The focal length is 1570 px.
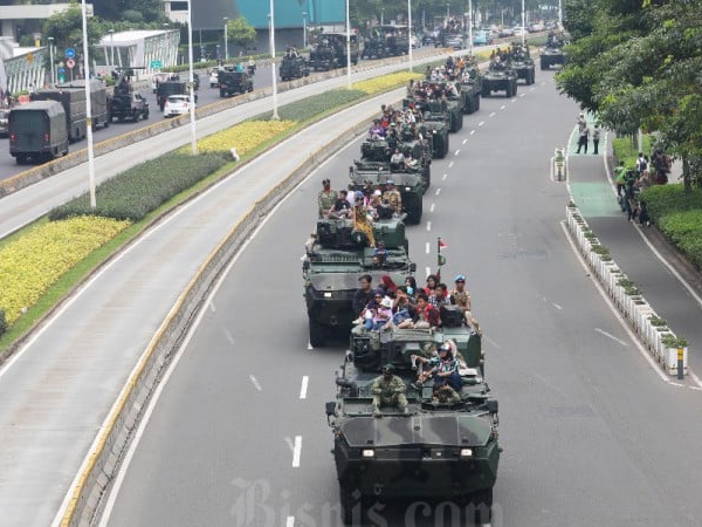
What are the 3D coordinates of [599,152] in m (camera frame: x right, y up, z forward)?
(12.42, 5.52, 78.07)

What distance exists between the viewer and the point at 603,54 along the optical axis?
177ft

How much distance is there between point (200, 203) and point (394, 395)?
120 feet

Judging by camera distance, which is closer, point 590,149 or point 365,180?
point 365,180

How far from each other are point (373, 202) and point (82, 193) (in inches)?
770

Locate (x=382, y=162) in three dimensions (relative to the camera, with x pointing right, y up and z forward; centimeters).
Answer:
(117, 383, 5924)

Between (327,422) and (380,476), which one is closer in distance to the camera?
(380,476)

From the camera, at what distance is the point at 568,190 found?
65789 mm

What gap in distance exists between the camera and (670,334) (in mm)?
36304

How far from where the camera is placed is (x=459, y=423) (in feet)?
80.0

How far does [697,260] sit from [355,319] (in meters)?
13.6

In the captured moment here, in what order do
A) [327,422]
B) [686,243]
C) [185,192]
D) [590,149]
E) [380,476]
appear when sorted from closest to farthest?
1. [380,476]
2. [327,422]
3. [686,243]
4. [185,192]
5. [590,149]

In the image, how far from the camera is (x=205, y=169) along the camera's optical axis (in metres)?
67.9

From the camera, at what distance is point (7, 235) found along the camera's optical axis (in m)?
55.3

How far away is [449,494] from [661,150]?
2365cm

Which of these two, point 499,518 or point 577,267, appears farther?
point 577,267

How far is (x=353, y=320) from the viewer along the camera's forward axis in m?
36.9

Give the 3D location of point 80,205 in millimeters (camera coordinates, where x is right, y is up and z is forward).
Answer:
(-9818, 2099, 56848)

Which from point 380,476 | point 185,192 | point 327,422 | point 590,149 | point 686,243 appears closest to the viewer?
point 380,476

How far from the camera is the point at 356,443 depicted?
24.0 m

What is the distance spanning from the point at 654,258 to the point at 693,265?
2863 millimetres

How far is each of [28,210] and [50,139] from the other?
1478 centimetres

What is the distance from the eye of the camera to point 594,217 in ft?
191
